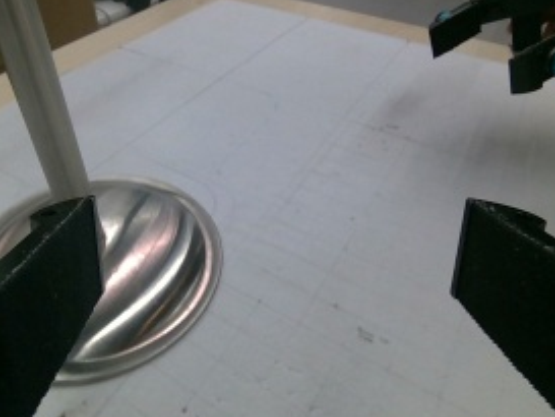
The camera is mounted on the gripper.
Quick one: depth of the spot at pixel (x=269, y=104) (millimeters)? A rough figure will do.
The spot at pixel (x=269, y=104) appears at a camera distance of 388 mm.
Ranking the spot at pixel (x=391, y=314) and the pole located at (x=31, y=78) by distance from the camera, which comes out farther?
Of the pair the spot at pixel (x=391, y=314) and the pole located at (x=31, y=78), the one farther out is the spot at pixel (x=391, y=314).
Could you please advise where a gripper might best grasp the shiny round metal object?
By its rim
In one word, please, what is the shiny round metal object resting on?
Table
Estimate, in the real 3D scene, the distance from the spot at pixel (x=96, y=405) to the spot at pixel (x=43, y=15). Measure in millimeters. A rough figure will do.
Measured in 3D, the distance from the spot at pixel (x=96, y=405) to the spot at pixel (x=43, y=15) is 1839 mm.
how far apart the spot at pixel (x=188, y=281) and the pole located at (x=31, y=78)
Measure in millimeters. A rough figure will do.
The 3D distance between the spot at pixel (x=188, y=281) and the pole located at (x=31, y=78) comes to 128 mm.
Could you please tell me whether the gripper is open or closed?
Open
